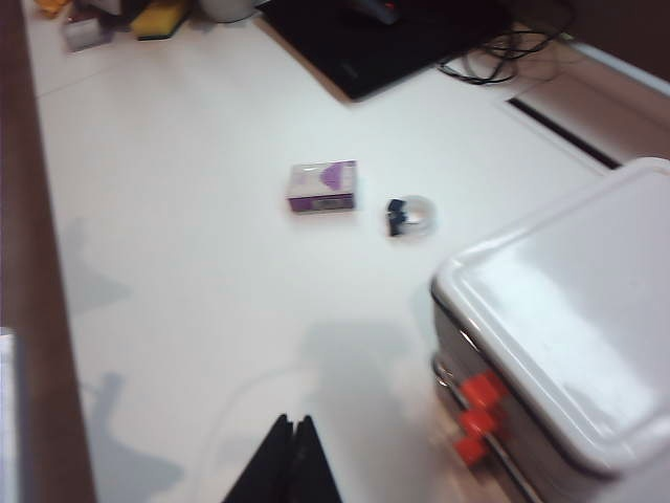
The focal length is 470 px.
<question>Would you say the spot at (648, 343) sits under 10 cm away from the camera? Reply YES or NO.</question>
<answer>NO</answer>
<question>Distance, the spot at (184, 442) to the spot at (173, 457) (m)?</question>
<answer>0.014 m</answer>
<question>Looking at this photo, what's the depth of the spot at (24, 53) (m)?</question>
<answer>1.078 m</answer>
